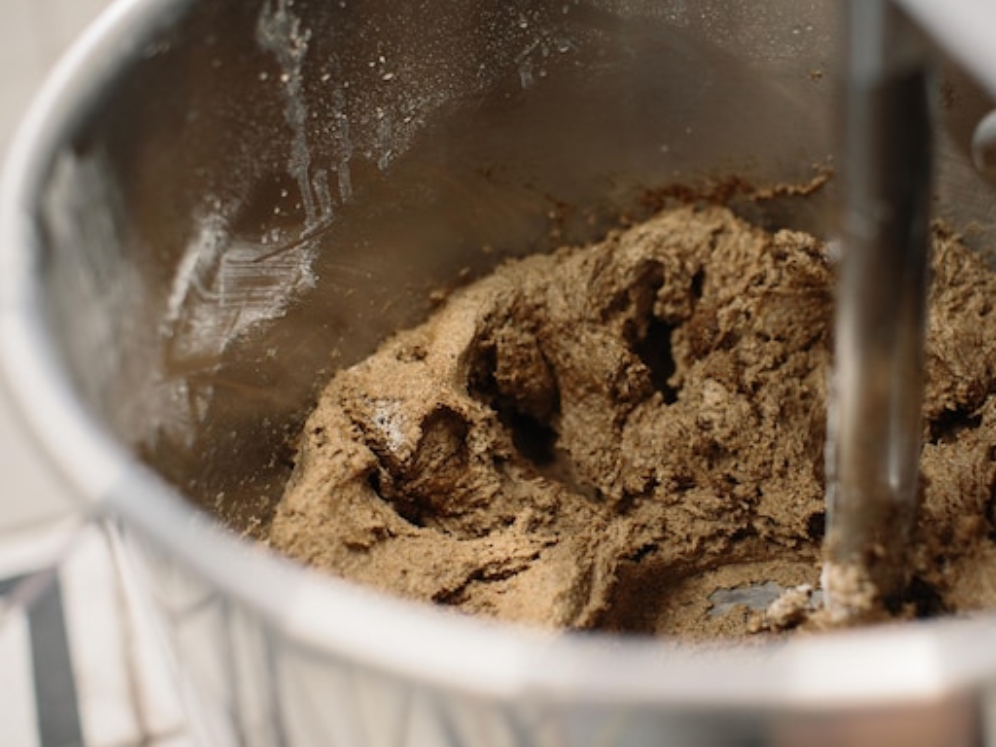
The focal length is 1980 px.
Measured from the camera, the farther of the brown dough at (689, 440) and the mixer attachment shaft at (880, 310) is the brown dough.
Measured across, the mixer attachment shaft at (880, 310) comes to 0.019 meters.
